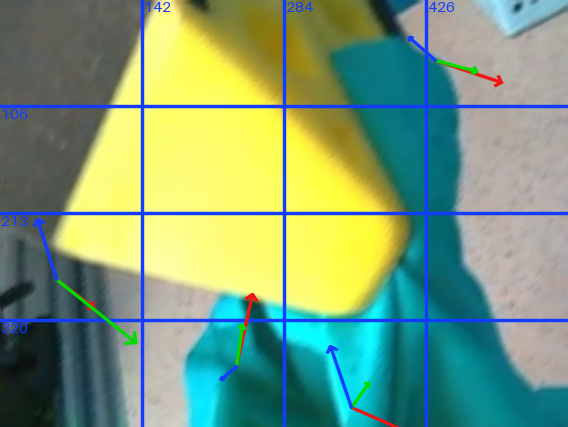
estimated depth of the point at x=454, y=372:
9 cm
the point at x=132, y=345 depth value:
54 cm
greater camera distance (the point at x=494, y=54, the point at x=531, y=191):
the point at x=494, y=54
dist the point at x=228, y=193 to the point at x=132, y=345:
47 cm
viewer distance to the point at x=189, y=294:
55 cm
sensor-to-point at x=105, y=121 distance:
9 cm
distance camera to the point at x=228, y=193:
9 cm
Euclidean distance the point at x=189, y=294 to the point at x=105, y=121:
47 cm
